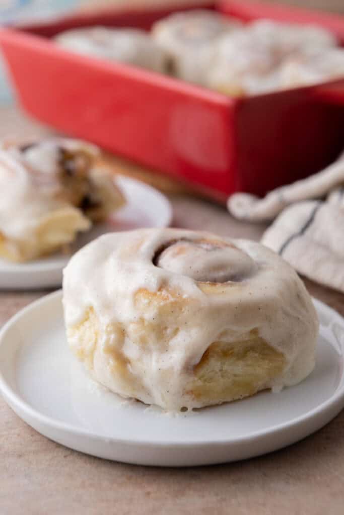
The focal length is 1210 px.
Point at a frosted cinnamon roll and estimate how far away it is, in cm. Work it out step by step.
Position in the image: (187, 318)
Edges: (65, 299), (317, 336)
Apparent size = √((317 - 65)² + (336 - 299)²) = 255 px
Real size ≈ 9.8 cm
Depth = focal length · real size / apparent size = 1210 · 9.8 / 255 = 46.5 cm
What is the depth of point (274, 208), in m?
0.634
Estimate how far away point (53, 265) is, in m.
0.591
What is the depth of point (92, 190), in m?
0.648
